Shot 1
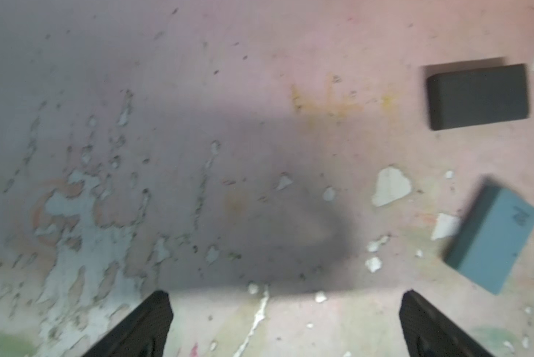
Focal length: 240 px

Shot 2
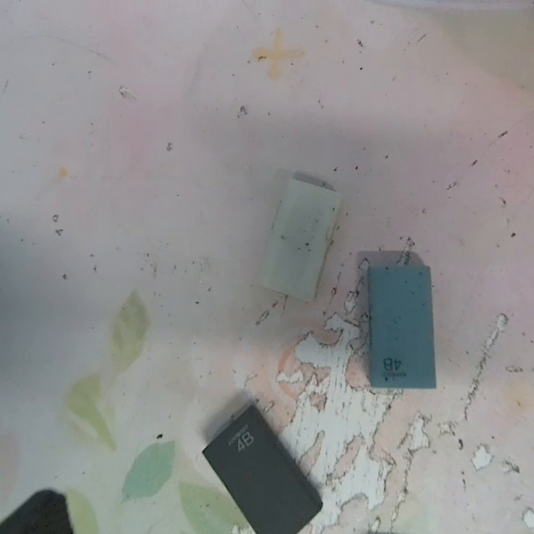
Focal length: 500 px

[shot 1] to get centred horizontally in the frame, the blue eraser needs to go left.
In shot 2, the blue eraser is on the right.
